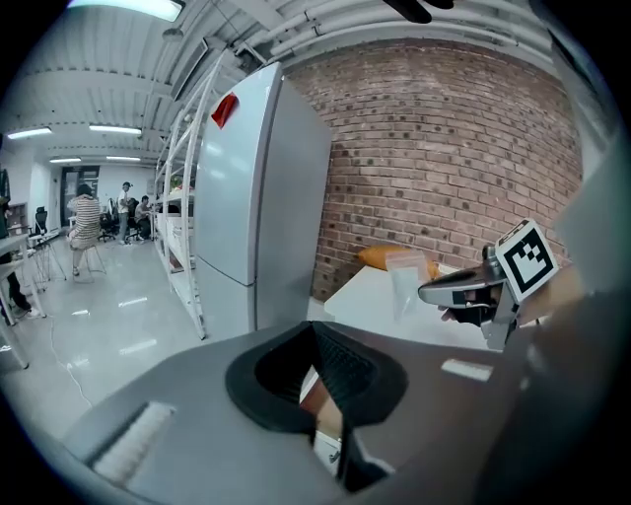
What distance separates the surface at (436, 166) from the camera in cm? Leave out the unit.
Answer: 59.1
Distance of the surface at (382, 289) relative to the surface at (278, 248) in cm? Leave out the unit.
Answer: 42.9
Give the depth of the surface at (391, 148) relative to the camera. Measure in cm. Leave out the unit.
Answer: 69.0
Determine the distance from the surface at (240, 234) to the surface at (436, 166). Measure in cm. Leave out the unit.
Answer: 98.9
What's the range from the camera to the surface at (240, 234) in cm? Leave out the unit.
Answer: 46.0
Between the surface at (391, 148) and the surface at (432, 179), how far is it in cm? Leave out the unit.
Answer: 28.4
What is the distance between the camera and the surface at (432, 179) in cm? Leave out the unit.
Answer: 61.6
In this picture, how far from the camera is the surface at (382, 289) in cm? Leave out the unit.
Answer: 48.0
